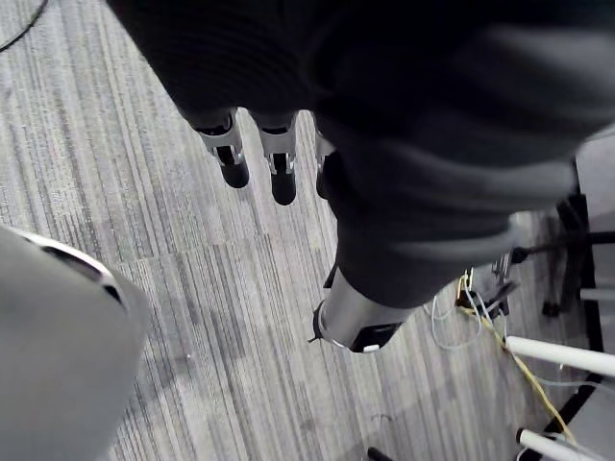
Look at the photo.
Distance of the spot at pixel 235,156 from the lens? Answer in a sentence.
The depth is 16.4 centimetres.

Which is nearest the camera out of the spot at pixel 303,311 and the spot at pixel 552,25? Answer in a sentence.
The spot at pixel 552,25 is closest.

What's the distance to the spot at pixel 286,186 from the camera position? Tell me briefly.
Approximately 19.8 centimetres.

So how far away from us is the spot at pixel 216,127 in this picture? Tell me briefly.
About 12.4 centimetres from the camera.

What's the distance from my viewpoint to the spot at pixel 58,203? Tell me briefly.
About 45.5 centimetres from the camera.

